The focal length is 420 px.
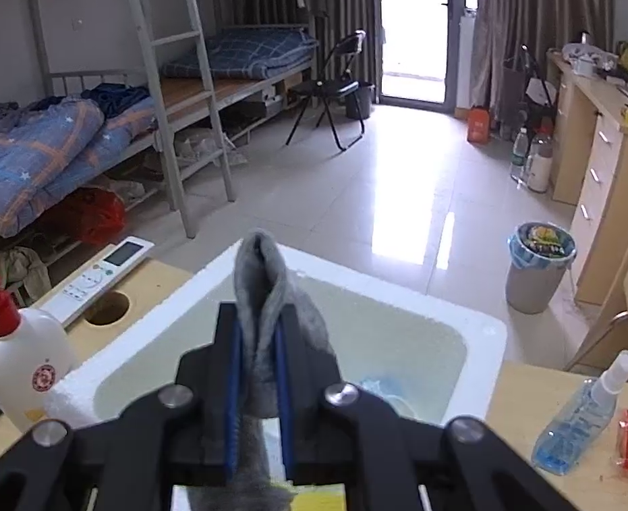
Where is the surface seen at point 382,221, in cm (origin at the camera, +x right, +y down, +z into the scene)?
(33.2, -16.2, 198.8)

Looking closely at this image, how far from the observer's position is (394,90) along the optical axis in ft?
11.397

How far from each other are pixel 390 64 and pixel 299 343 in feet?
12.268

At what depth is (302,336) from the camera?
0.105 meters

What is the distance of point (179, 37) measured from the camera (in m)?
1.544

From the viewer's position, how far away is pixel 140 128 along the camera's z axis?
1.637 m

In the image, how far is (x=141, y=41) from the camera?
1367 millimetres

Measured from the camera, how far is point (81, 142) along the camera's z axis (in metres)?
1.293

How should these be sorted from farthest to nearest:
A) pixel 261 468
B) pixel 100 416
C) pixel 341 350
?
pixel 341 350, pixel 100 416, pixel 261 468

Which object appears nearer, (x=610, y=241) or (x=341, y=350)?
(x=341, y=350)

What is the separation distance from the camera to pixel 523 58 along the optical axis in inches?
95.04

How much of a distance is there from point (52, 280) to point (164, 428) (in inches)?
70.82

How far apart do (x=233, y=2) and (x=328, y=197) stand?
249.6cm

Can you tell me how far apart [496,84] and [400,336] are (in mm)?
3183

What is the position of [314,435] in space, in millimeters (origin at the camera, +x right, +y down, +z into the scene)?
(1, 36, 77)

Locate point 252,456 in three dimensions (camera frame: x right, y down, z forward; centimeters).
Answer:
(-1.6, 6.1, 11.4)

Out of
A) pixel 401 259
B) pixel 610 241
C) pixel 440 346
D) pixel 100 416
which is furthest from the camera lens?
pixel 401 259

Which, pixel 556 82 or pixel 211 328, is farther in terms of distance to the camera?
pixel 556 82

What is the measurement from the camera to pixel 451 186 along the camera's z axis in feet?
7.477

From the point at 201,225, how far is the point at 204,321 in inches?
70.03

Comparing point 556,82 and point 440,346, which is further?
point 556,82

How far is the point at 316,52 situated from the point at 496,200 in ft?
6.757

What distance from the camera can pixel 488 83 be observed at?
9.537 feet
